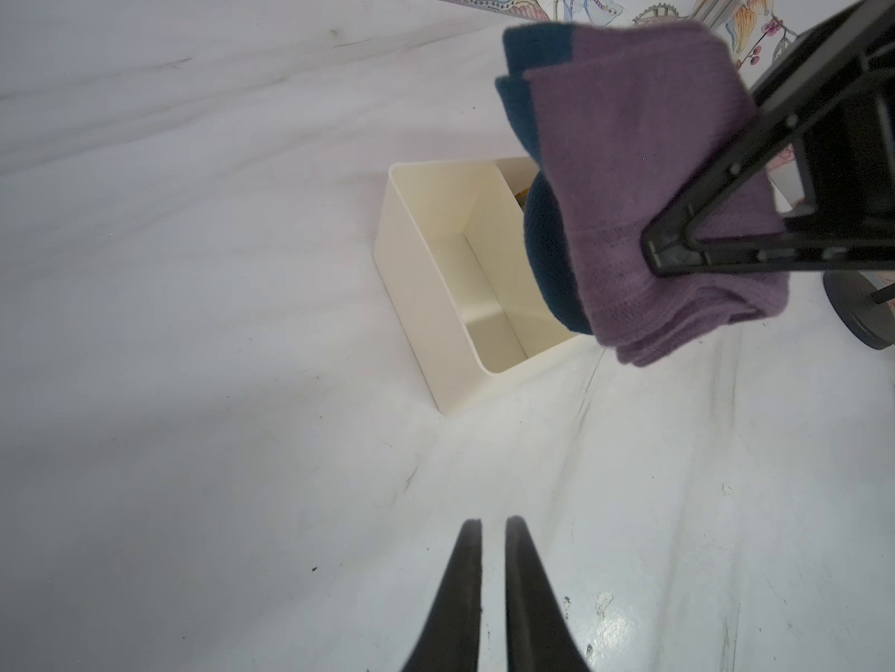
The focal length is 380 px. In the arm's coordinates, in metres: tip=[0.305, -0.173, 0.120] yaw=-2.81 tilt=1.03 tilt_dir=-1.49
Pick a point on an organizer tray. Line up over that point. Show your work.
Organizer tray: pixel (423, 292)
Spot straight below the gripper: (403, 549)
Offset right in the image ≈ -0.012 m (as if seen from straight overhead; perspective puts the point's pixel right of the landing spot)
Offset up in the image ≈ 0.109 m
Image right, in the arm's axes = (cos(yaw), sin(yaw)) = (cos(-2.81), sin(-2.81)) = (-0.946, -0.326)
Image up, in the arm's axes = (-sin(yaw), cos(yaw)) = (0.326, -0.946)
Move = offset right * image right + offset up * image up = -0.012 * (-0.946, -0.326) + 0.109 * (0.326, -0.946) = (0.047, -0.099) m
Goal = tip + move = (0.305, -0.173) + (0.047, -0.099) = (0.352, -0.272) m
Distance to move = sqrt(0.047^2 + (-0.099)^2) = 0.110 m
Lined up to begin with (within 0.02 m)? 0.110 >= 0.02, so no
